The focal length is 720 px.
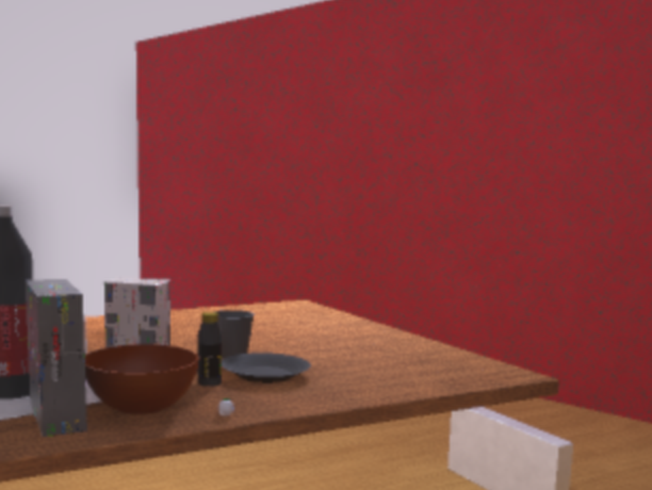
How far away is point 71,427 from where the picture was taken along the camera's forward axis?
961 millimetres

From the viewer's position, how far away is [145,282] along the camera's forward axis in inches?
49.90

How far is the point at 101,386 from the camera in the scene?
3.332 ft

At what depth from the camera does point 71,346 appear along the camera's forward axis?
0.952 m

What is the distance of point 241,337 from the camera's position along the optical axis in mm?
1402

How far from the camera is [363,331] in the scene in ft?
5.645

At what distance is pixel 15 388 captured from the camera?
109.8cm

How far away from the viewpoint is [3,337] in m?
1.083
